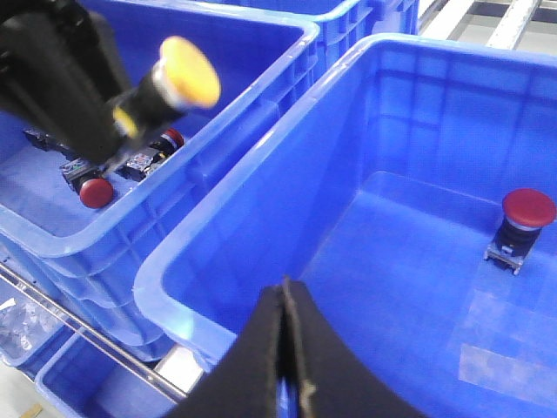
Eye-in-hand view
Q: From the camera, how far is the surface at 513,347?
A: around 0.344 m
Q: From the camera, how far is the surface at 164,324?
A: around 0.211 m
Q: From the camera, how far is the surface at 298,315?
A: around 0.093 m
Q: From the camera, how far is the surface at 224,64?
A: around 0.517 m
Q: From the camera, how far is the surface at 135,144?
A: around 0.223 m
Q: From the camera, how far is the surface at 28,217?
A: around 0.531 m
